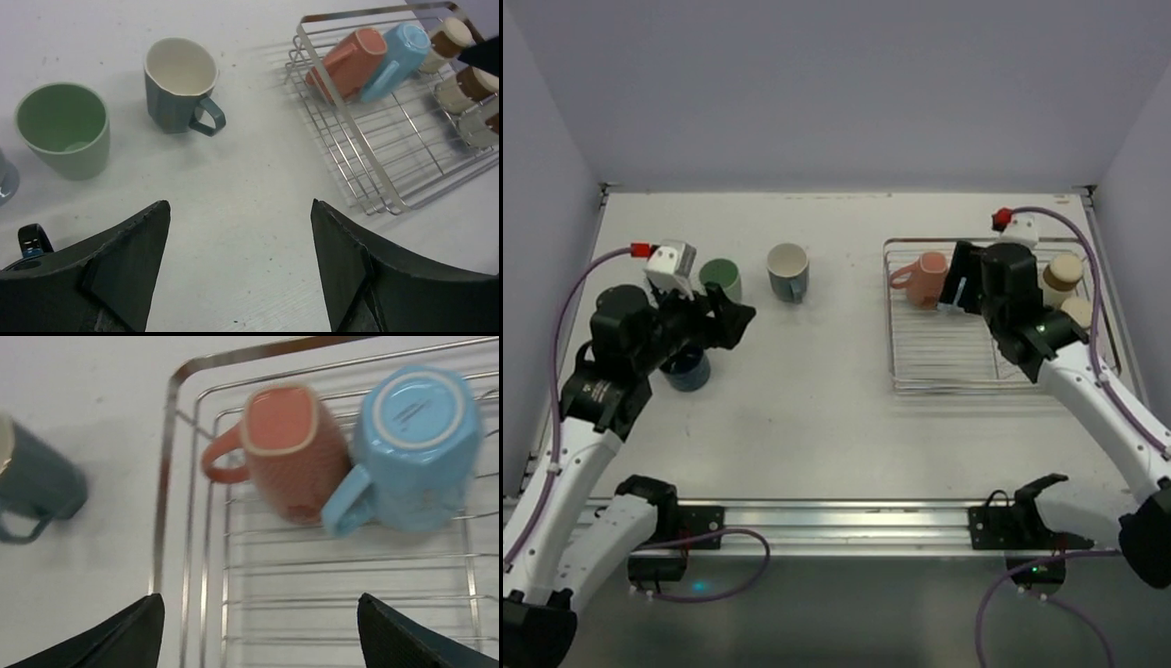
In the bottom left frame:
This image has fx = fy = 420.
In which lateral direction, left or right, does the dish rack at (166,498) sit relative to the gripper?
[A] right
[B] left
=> B
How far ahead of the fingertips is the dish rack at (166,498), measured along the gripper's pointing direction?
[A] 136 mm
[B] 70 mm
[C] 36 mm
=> A
